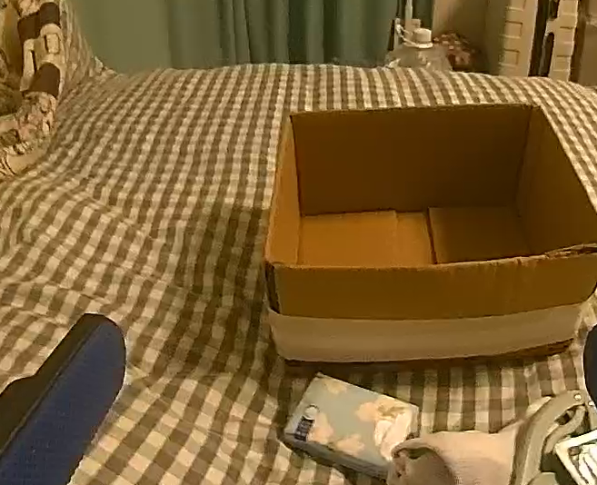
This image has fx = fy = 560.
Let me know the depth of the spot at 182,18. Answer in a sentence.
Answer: The spot at 182,18 appears at a camera distance of 1.81 m.
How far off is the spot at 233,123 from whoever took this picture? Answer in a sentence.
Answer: In camera coordinates, the spot at 233,123 has a depth of 0.65 m.
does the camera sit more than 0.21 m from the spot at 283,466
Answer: yes
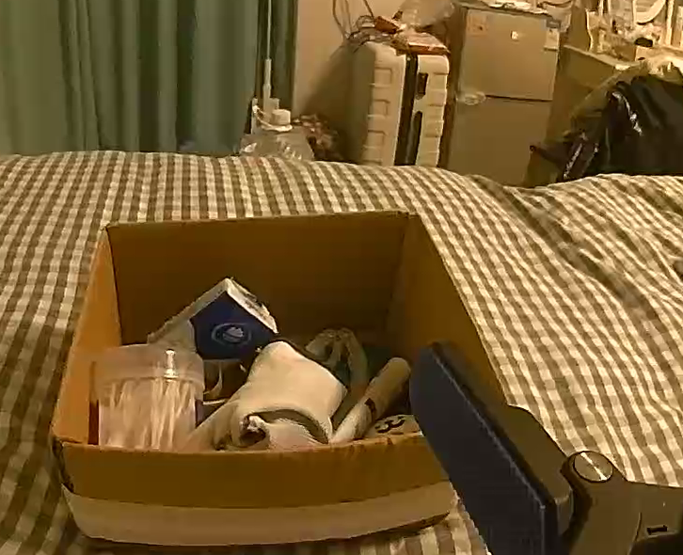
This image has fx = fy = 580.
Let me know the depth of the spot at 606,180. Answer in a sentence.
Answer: The spot at 606,180 appears at a camera distance of 0.76 m.
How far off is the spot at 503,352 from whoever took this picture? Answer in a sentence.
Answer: In camera coordinates, the spot at 503,352 has a depth of 0.46 m.
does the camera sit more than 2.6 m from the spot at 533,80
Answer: no
